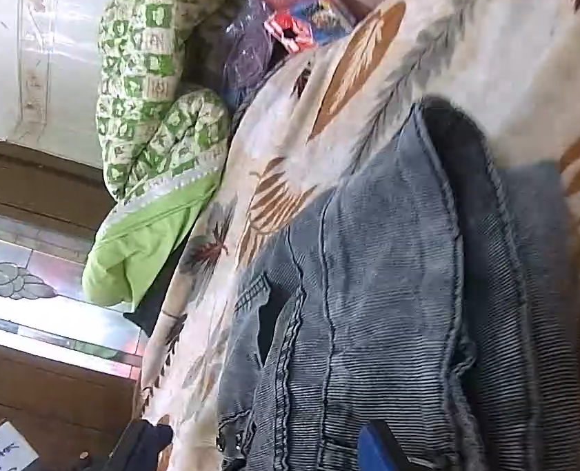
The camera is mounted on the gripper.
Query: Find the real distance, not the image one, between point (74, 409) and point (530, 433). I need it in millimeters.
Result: Roughly 1098 mm in a straight line.
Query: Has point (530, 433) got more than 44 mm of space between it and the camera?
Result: Yep.
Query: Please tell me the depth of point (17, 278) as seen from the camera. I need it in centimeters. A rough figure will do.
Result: It's 99 cm away.
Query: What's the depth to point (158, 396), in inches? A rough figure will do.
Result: Roughly 23 in from the viewpoint.
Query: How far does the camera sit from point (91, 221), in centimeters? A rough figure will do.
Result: Approximately 114 cm.
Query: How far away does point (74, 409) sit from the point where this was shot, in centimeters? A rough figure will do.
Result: Depth: 92 cm.
